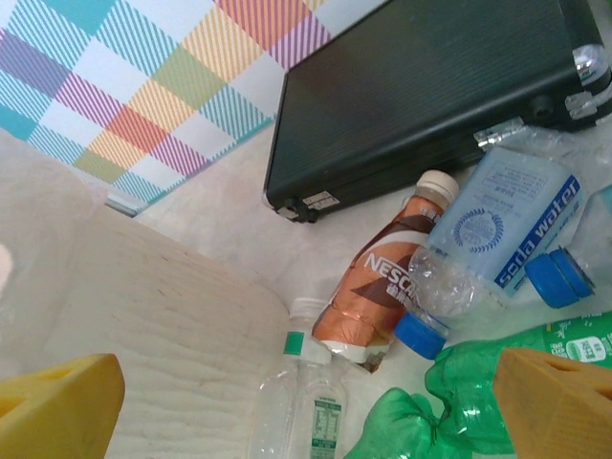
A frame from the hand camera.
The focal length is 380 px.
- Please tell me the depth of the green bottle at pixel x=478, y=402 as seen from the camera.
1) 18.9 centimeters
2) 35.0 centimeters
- 1
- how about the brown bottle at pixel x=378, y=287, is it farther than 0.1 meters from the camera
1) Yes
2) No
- 1
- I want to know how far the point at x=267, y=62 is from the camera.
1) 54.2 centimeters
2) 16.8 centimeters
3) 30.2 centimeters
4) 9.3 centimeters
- 1
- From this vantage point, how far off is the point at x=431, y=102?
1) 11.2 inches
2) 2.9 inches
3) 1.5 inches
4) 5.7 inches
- 1
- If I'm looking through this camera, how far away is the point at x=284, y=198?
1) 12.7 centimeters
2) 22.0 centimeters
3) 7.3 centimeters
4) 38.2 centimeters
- 4
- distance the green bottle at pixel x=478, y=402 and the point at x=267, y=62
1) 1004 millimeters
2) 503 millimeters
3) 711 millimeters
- 2
